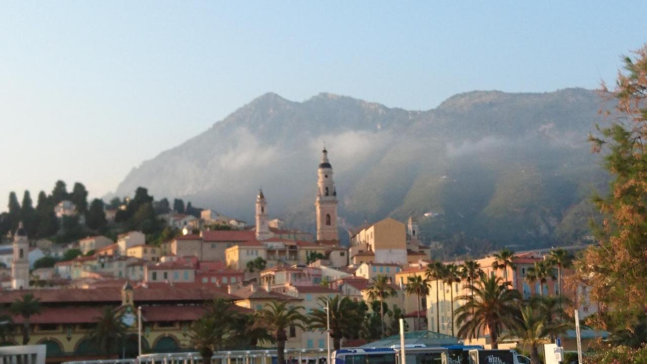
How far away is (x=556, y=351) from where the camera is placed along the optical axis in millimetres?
28984

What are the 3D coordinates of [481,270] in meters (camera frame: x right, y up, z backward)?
(12.01, -6.72, -77.62)

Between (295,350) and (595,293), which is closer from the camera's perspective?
(595,293)

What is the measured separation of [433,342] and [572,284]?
30.1 m

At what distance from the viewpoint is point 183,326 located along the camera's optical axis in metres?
75.1

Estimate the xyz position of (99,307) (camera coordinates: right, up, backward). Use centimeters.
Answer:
(-1689, -943, -7719)

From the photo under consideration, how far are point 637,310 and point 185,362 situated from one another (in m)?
39.9

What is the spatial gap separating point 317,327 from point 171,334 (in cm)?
1630

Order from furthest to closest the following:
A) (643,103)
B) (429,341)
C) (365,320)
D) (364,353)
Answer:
1. (365,320)
2. (429,341)
3. (364,353)
4. (643,103)

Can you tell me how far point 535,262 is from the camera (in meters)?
78.7

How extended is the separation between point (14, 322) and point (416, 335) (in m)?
29.6

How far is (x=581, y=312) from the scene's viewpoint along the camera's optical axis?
7869cm

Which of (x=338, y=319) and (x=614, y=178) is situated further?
(x=338, y=319)

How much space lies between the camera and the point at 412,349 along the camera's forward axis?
152 feet

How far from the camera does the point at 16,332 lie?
72375mm

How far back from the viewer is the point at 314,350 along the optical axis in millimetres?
65938

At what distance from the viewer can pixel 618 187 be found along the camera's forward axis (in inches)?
992

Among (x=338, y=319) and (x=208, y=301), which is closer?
(x=338, y=319)

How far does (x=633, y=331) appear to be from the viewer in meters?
37.3

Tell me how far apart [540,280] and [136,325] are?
28.7 meters

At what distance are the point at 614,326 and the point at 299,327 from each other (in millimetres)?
51898

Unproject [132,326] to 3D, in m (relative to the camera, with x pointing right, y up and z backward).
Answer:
(-13.66, -10.30, -73.12)

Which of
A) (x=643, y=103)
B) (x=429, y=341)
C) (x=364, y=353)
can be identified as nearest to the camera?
(x=643, y=103)
